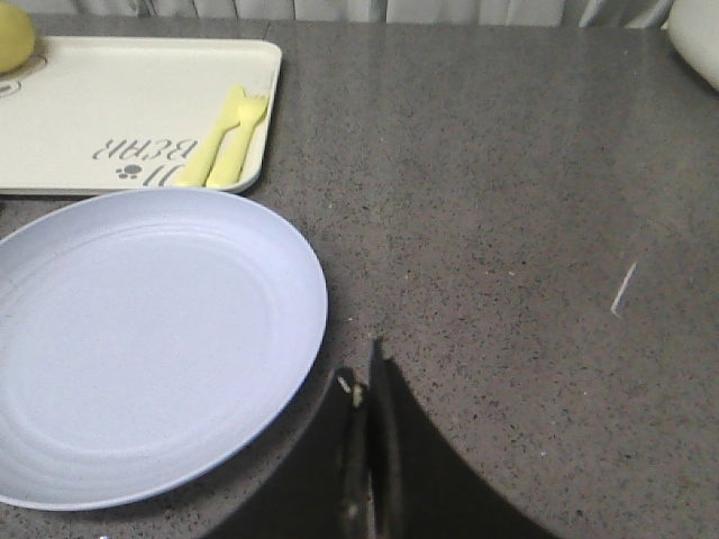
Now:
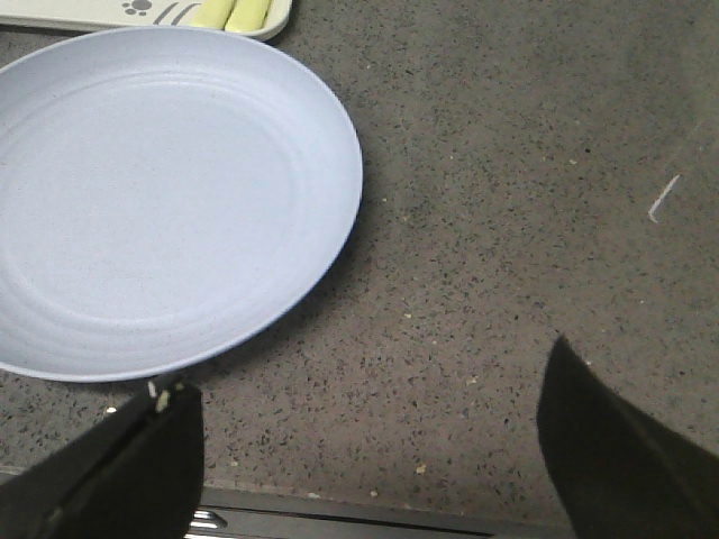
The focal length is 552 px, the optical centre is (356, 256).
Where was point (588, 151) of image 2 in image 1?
[524, 263]
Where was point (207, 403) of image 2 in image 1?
[194, 523]
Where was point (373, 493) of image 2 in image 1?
out of view
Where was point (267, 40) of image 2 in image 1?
[242, 192]
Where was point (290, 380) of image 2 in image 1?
hidden
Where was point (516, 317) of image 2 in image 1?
[474, 416]
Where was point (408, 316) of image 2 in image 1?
hidden
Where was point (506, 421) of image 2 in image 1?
hidden
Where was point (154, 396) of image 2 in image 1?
on the gripper
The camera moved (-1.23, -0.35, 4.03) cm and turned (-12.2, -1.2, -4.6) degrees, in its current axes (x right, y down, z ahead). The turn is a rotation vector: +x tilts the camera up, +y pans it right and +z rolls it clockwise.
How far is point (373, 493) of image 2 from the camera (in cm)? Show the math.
Match in image 1: out of view, so can't triangulate
Estimated depth ≈ 22.9 cm
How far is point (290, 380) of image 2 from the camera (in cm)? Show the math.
Match in image 1: hidden, so can't triangulate
Estimated depth ≈ 25.3 cm
